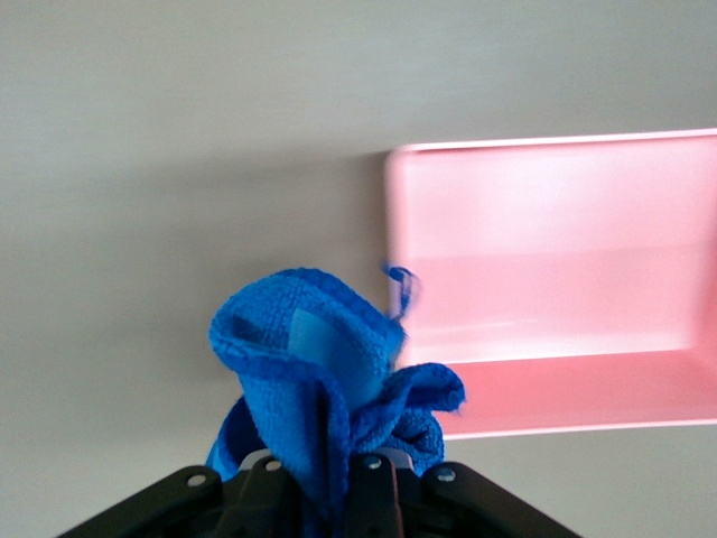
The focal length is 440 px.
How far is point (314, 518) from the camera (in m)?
0.108
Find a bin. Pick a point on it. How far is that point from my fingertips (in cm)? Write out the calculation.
Where the fingertips would meet: at (332, 428), depth ≈ 16.4 cm
Bin: at (538, 336), depth ≈ 43.5 cm
Forward = object depth - fingertip depth = 43.5 - 16.4 = 27.1 cm
Right of the fingertips ≈ 18.9 cm
Down from the fingertips ≈ 0.7 cm
Straight-line distance = √(forward² + right² + down²) = √(27.1² + 18.9² + 0.7²) = 33.0 cm
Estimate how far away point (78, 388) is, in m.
0.449
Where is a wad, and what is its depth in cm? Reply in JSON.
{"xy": [325, 376], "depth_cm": 11.6}
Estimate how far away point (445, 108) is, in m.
0.361
